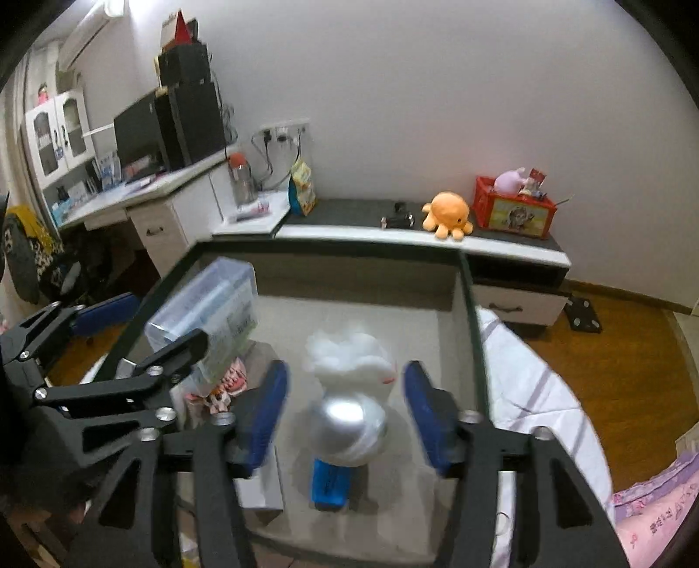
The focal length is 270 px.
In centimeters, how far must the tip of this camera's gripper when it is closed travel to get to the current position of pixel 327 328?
10.9

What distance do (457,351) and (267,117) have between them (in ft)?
4.137

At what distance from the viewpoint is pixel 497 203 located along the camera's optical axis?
85.6 centimetres

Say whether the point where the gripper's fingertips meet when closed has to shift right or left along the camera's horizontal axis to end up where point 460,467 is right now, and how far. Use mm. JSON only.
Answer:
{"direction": "right", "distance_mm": 32}

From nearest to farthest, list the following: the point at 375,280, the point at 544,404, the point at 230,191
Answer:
1. the point at 544,404
2. the point at 375,280
3. the point at 230,191

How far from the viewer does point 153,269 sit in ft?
5.610

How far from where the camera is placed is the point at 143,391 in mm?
85

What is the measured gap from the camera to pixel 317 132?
101.4 centimetres

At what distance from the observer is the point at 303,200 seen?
108.5 cm

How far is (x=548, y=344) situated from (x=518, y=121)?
996 mm

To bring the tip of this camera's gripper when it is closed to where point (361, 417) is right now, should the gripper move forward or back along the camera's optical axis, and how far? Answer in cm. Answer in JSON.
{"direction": "back", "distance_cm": 2.2}

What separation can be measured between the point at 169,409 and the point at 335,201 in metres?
1.211

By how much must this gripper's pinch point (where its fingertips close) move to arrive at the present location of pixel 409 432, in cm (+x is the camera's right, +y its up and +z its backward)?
(4.3, -5.4, -3.5)

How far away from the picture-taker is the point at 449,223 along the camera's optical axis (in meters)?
0.884

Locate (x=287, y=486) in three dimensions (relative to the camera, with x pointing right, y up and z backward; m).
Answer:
(-0.036, -0.120, -0.141)

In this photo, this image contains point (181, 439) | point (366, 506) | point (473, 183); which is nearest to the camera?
point (181, 439)

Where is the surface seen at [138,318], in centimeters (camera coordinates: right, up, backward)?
(-18.8, -1.7, -19.4)

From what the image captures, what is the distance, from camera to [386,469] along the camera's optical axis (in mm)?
147

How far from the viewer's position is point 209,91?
81.5 cm

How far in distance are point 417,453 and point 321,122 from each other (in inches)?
47.35

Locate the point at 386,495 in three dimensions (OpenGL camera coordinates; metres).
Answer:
(0.026, -0.121, -0.134)

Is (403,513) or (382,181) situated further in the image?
(382,181)

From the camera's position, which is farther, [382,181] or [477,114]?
[382,181]

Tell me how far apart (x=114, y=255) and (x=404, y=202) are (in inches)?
83.75

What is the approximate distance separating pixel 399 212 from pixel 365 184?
25.1cm

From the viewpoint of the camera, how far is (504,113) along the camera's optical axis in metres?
0.759

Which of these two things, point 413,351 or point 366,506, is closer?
point 366,506
